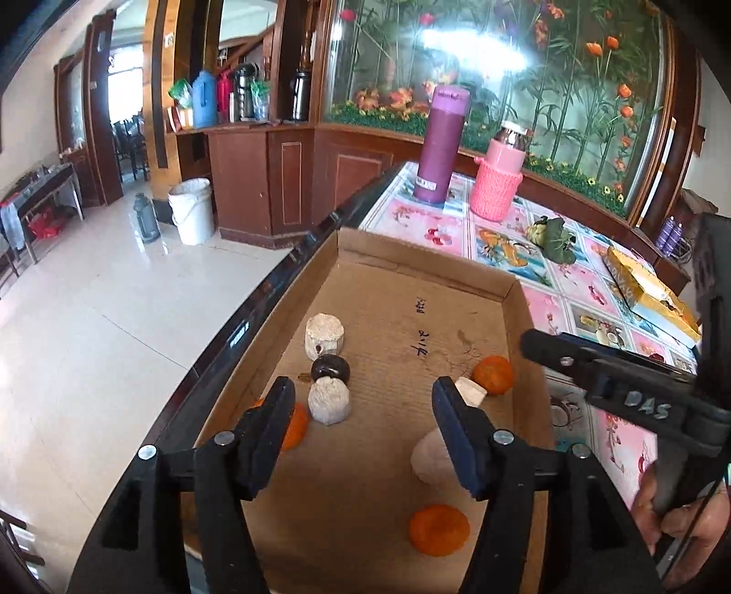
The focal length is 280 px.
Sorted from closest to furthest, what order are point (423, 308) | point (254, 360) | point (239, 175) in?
point (254, 360), point (423, 308), point (239, 175)

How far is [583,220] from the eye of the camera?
108.2 cm

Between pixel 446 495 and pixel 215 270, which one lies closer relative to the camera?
pixel 446 495

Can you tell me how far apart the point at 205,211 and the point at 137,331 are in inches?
34.12

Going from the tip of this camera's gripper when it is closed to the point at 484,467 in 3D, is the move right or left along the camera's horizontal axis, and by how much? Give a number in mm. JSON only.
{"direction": "right", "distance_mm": 34}

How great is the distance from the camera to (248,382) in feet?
0.558

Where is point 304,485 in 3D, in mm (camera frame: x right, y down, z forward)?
(-36, 109, 143)

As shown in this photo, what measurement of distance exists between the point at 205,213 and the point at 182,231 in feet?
0.670

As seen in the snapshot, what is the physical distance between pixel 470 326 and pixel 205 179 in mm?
1886

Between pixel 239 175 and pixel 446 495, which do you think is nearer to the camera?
pixel 446 495

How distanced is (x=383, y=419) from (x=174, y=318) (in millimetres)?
1354

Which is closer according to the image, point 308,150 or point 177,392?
point 177,392

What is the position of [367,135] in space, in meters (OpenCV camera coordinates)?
(0.015, -0.830, 1.171)

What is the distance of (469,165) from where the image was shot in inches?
44.76

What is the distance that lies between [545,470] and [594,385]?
0.051 meters

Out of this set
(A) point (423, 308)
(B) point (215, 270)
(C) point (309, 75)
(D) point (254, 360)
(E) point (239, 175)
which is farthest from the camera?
(B) point (215, 270)

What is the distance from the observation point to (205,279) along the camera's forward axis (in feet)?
4.493

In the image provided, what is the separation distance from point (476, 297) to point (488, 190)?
0.257 metres

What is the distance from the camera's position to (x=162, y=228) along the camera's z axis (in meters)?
1.716

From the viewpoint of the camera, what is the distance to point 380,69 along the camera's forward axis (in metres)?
0.987

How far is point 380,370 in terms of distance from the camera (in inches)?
8.37

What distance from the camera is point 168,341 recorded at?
105.6 cm

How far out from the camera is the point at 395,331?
243 mm

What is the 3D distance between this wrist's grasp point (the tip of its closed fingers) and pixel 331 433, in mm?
66

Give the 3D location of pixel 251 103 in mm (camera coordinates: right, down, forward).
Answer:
(-653, -1177, 1213)

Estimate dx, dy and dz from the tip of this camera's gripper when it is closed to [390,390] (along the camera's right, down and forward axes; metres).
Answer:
(0.020, 0.026, 0.070)

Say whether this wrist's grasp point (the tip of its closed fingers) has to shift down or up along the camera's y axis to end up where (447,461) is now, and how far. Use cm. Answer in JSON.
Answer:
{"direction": "down", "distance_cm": 5.2}
